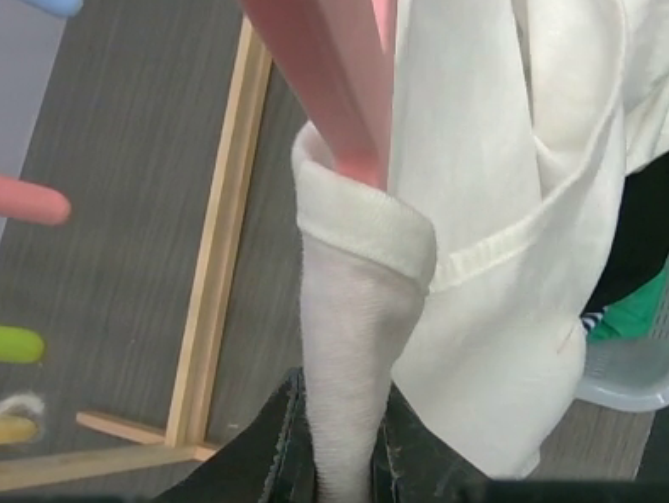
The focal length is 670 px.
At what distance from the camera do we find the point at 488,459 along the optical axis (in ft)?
0.78

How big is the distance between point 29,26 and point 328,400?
78.4cm

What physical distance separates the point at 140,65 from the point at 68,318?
280 millimetres

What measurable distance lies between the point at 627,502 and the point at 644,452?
502 millimetres

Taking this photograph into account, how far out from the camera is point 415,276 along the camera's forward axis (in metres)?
0.10

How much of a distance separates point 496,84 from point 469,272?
0.07 m

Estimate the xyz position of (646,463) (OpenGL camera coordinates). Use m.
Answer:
(0.228, -0.154, -0.468)

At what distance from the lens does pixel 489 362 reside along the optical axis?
238 millimetres

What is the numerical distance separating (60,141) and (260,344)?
0.35 meters

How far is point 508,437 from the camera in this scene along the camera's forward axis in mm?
247

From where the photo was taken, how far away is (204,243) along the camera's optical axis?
0.60 m

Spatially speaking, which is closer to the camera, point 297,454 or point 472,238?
point 297,454

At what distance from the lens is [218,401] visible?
0.62m

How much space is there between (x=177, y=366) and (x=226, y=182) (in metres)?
0.18

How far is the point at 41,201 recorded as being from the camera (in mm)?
212

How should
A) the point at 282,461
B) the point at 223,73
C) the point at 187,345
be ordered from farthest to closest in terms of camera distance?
the point at 223,73, the point at 187,345, the point at 282,461

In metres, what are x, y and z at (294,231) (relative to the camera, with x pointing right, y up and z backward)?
(-0.036, 0.017, -0.616)

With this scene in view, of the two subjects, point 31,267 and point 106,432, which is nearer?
point 106,432

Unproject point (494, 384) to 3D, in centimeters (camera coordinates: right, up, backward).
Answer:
(5.9, -4.9, -24.0)

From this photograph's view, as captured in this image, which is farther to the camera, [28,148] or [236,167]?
[28,148]

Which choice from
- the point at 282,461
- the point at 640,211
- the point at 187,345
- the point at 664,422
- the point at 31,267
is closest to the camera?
the point at 282,461

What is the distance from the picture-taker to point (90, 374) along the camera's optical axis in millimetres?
688

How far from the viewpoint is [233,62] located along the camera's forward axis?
0.68 m
